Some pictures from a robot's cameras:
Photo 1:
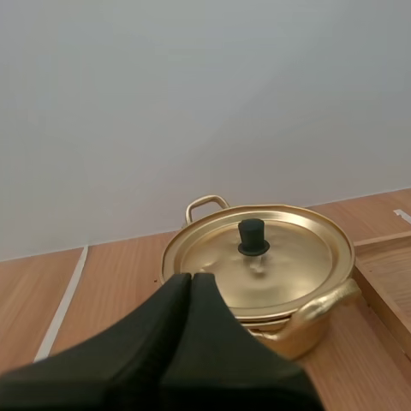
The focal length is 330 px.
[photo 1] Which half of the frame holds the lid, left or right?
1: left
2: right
2
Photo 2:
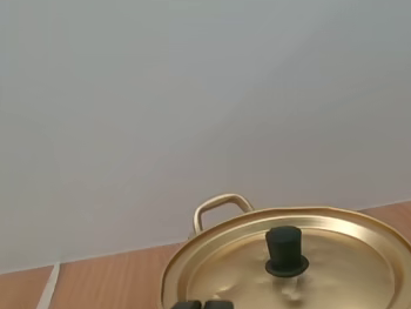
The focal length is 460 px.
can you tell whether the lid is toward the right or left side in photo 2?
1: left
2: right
2
